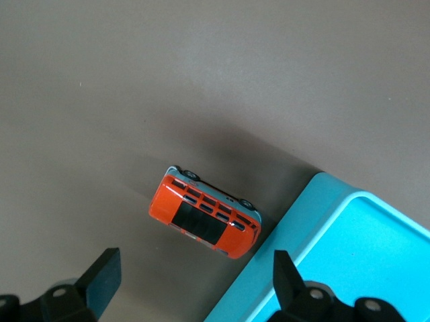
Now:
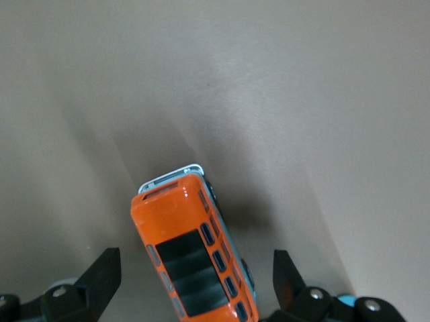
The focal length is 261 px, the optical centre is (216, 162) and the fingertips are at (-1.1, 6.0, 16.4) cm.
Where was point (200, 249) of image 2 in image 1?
[190, 208]
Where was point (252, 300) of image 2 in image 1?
[247, 215]
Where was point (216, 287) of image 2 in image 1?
[212, 221]
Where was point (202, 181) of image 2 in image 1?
[175, 174]
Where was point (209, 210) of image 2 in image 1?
[186, 186]
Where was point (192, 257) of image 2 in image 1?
[190, 215]
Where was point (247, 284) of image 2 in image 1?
[240, 209]
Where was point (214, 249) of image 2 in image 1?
[199, 204]
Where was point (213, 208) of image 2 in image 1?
[190, 184]
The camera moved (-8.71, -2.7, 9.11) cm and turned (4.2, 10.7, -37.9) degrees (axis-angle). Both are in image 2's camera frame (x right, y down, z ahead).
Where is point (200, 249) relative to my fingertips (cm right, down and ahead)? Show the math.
Same point in image 1: (190, 208)
Lens distortion: small
Corrected for the turn = (190, 208) rotated by (-4.2, -10.7, 37.9) degrees = (111, 186)
Shift in x = 111 - 200 = -89 px
Pixels from centre = 111 - 216 = -105 px
Depth = (focal length · move right - pixels from centre · move ahead) / shift = (261 · (-8.71) - (-105) · 9.11) / (-89) = (-2273.31 - (-956.55)) / (-89) = -1316.76 / (-89) = 14.8 cm
Right of the camera = (x - centre x) · depth / focal length = (200 - 216) · 14.8 / 261 = -0.9 cm
Down from the camera = (y - centre y) · depth / focal length = (249 - 162) · 14.8 / 261 = 4.9 cm
From the fingertips = (right, down, depth) - fingertips = (-0.9, 4.9, 14.8) - (-1.1, 6.0, 16.4) = (0.2, -1.1, -1.6) cm
Would the fingertips close on that exact spot? maybe
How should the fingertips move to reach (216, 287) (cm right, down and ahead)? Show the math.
Same point in image 1: (212, 221)
Lens distortion: small
Corrected for the turn = (212, 221) rotated by (-4.2, -10.7, 37.9) degrees = (122, 211)
Shift in x = 122 - 216 = -94 px
Pixels from centre = 122 - 216 = -94 px
Depth = (focal length · move right - pixels from centre · move ahead) / shift = (261 · (-8.71) - (-94) · 9.11) / (-94) = (-2273.31 - (-856.34)) / (-94) = -1416.97 / (-94) = 15.1 cm
Right of the camera = (x - centre x) · depth / focal length = (216 - 216) · 15.1 / 261 = 0.0 cm
Down from the camera = (y - centre y) · depth / focal length = (287 - 162) · 15.1 / 261 = 7.2 cm
From the fingertips = (right, down, depth) - fingertips = (0.0, 7.2, 15.1) - (-1.1, 6.0, 16.4) = (1.1, 1.2, -1.3) cm
Would the fingertips close on that exact spot? maybe
